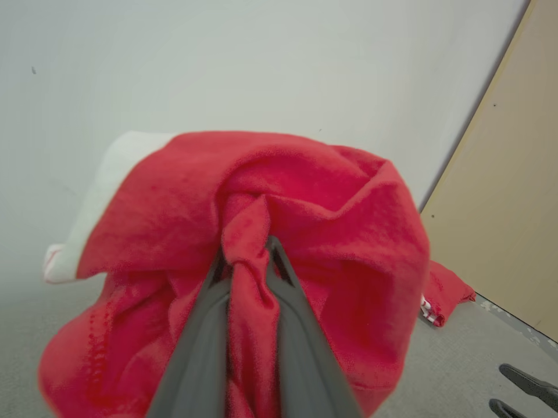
please estimate depth for the surface at (x=480, y=166)
=> 124.3 cm.
Kindly provide the distance between the surface at (x=493, y=273) and the surface at (x=434, y=108).
=> 71.4 cm.
In this photo, does the surface at (x=300, y=118) lie less than 100 cm from the point the shot was taken from?
=> Yes.
